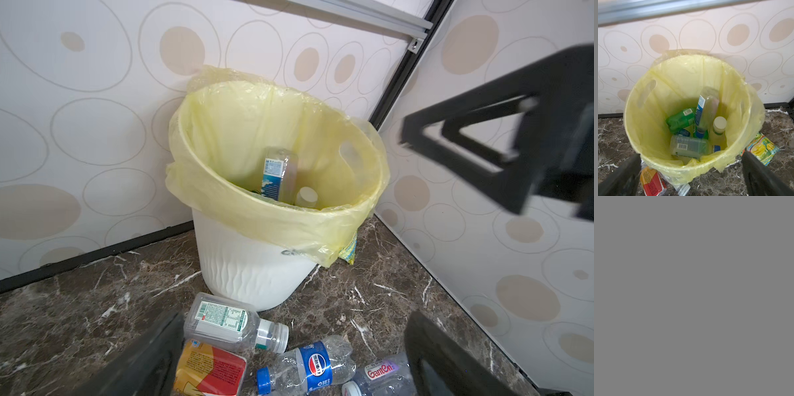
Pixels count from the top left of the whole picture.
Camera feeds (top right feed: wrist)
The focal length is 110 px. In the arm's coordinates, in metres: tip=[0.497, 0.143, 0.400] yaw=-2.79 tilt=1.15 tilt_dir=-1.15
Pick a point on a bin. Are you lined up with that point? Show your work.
Bin: pixel (649, 116)
Where the gripper would land if lowered vertically: (699, 172)
Gap right in the picture ≈ -0.137 m
Gap up in the picture ≈ 0.130 m
Picture right, in the arm's axes = (cos(yaw), sin(yaw)) = (cos(-2.79), sin(-2.79)) = (-0.939, -0.344)
Picture up, in the arm's axes = (-sin(yaw), cos(yaw)) = (0.344, -0.939)
Move = gap right * picture right + gap up * picture up = -0.137 * (-0.939, -0.344) + 0.130 * (0.344, -0.939) = (0.173, -0.075) m
Target = tip + move = (0.497, 0.143) + (0.173, -0.075) = (0.670, 0.068) m
Length of the move = sqrt(0.173^2 + (-0.075)^2) = 0.189 m
Lined up (within 0.02 m)? 0.189 >= 0.02, so no
